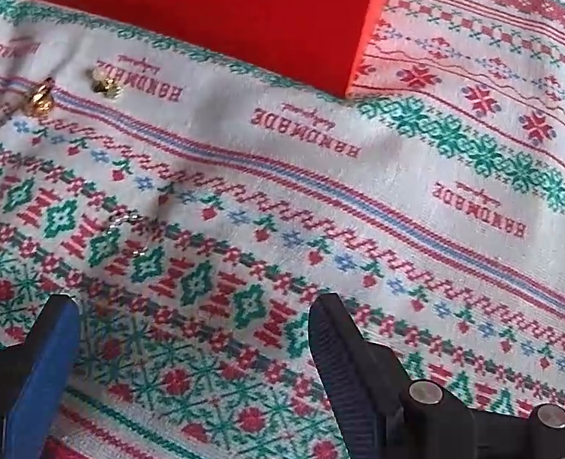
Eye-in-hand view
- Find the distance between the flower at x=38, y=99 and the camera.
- 0.162 m
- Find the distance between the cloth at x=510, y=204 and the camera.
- 0.161 m
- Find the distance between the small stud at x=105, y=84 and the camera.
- 0.170 m
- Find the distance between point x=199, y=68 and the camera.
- 0.171 m
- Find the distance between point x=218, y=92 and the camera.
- 0.169 m
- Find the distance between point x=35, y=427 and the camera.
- 0.074 m
